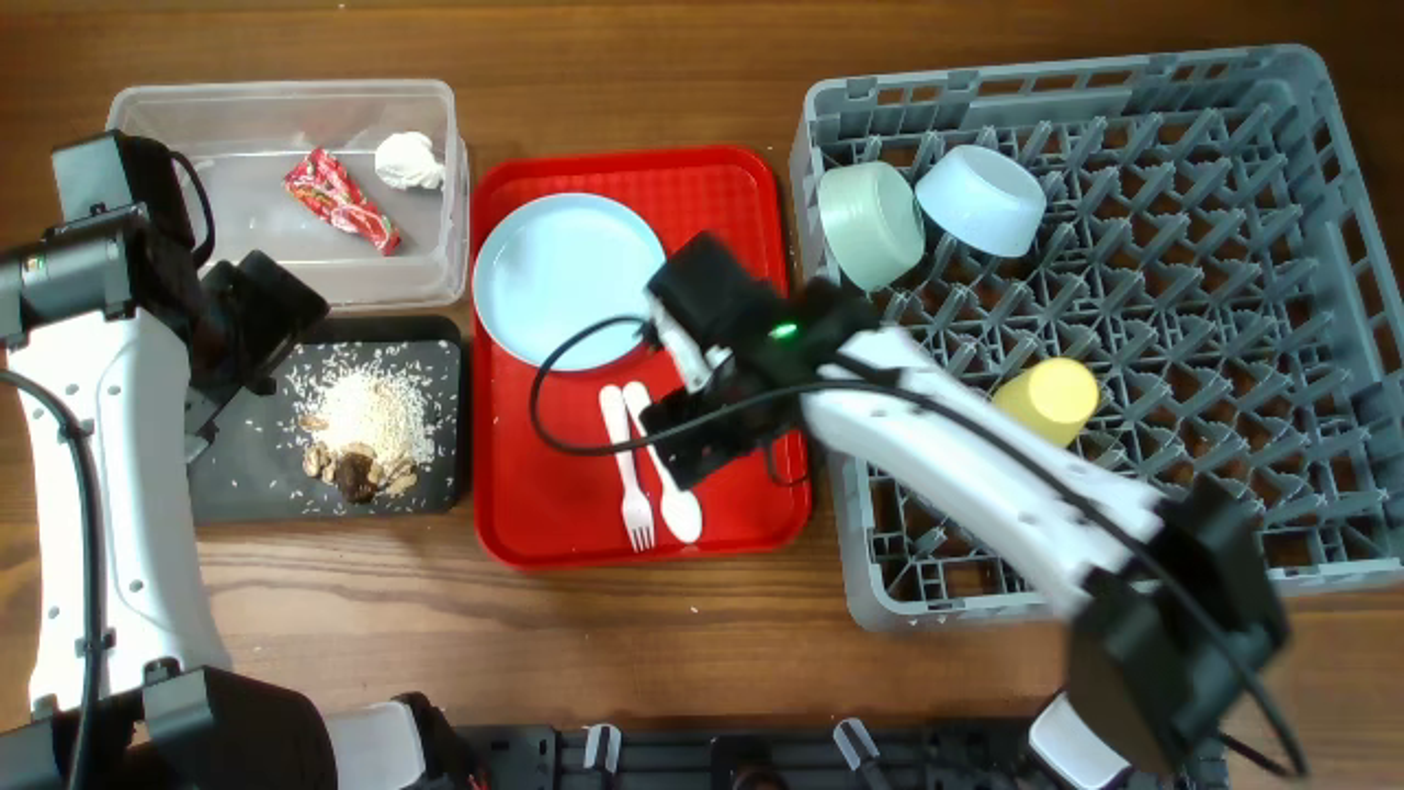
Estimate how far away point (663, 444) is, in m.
0.718
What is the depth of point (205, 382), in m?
0.623
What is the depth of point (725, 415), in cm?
67.9
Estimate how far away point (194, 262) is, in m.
0.537
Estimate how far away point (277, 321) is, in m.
0.659
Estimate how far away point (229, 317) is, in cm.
60.4
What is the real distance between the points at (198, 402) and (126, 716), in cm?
27.5
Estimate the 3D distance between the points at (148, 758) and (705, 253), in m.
0.385
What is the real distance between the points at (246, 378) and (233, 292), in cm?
5.8
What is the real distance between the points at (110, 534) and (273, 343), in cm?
25.8
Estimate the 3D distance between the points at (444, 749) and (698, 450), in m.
0.276
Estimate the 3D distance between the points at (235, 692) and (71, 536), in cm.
9.7
